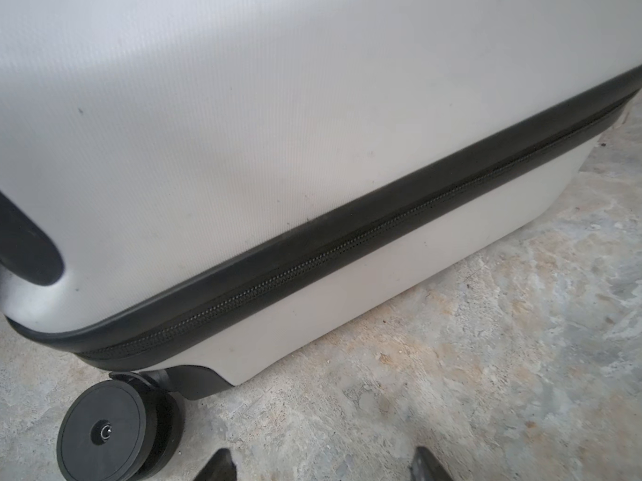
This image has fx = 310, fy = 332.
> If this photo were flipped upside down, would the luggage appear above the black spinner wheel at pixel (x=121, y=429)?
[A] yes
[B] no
B
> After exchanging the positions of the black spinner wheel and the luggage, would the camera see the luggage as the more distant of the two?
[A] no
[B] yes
B
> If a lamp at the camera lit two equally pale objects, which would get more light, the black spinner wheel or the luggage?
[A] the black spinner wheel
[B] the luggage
B
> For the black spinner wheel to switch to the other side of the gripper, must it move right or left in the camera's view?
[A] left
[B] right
B
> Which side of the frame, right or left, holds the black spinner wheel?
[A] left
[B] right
A
